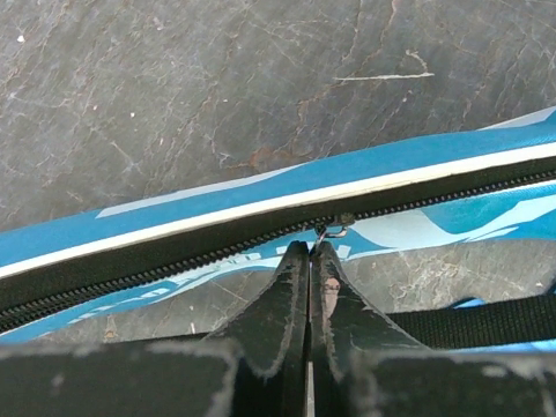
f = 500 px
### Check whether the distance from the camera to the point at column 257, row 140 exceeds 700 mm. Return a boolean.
false

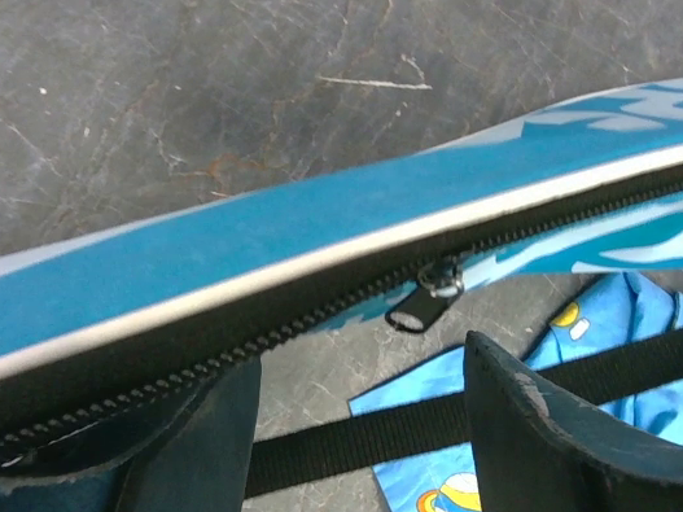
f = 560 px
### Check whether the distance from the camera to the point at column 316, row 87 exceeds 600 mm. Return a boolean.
false

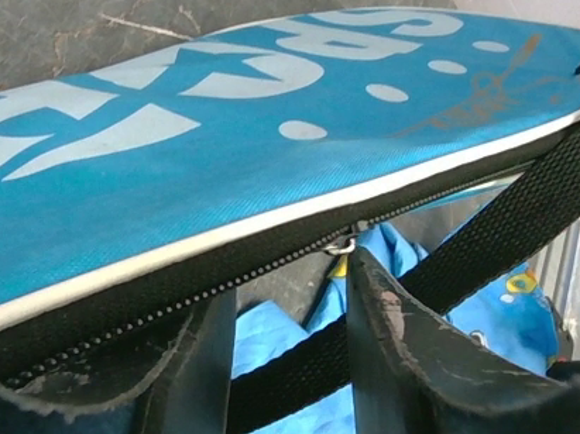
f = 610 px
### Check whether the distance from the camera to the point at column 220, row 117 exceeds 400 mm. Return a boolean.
false

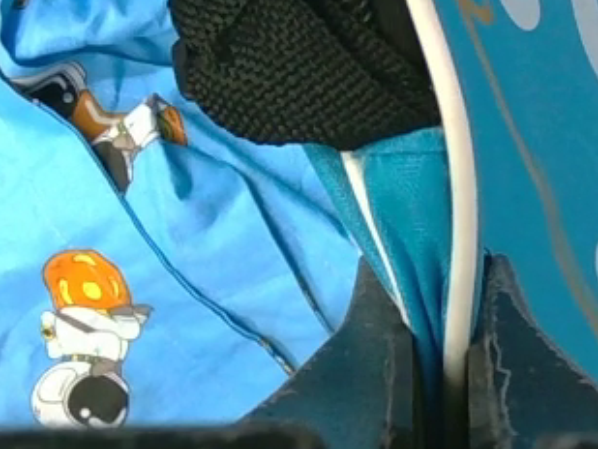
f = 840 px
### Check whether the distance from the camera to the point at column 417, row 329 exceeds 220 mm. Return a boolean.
false

